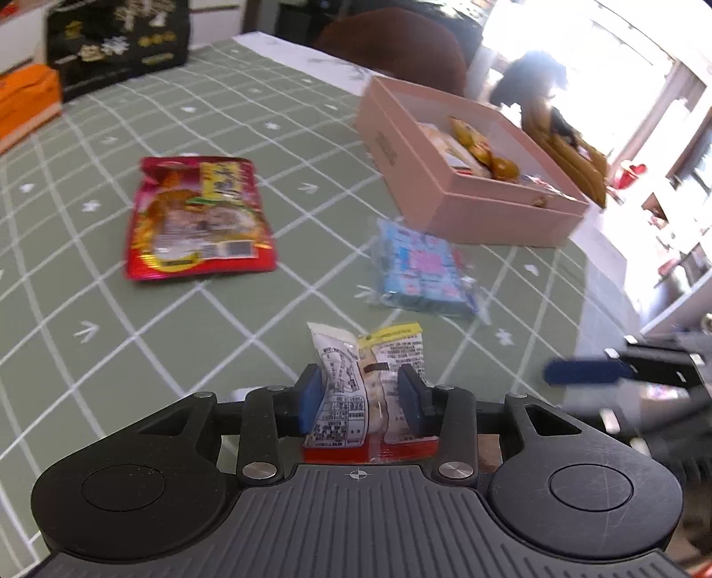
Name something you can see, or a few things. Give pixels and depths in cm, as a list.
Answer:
- green checked cloth (276, 147): 28.5 cm

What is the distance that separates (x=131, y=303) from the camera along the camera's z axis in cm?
16.2

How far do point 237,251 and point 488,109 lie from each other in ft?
1.22

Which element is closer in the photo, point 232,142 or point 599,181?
point 232,142

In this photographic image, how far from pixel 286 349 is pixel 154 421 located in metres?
0.11

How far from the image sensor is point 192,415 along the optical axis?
0.248 ft

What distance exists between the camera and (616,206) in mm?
2947

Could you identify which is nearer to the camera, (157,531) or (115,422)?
(157,531)

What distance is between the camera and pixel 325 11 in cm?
160.8

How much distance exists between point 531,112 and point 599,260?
1.67 metres

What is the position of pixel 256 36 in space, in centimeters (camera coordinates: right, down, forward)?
(-19.6, -50.6, 48.7)

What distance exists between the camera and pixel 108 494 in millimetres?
43

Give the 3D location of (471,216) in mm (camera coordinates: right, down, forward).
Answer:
(89, -60, 243)

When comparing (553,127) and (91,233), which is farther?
(553,127)

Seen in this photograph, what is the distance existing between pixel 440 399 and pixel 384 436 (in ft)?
0.14

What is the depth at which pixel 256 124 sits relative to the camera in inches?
11.92

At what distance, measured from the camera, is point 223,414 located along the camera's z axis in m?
0.08

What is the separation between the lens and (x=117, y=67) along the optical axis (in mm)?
295
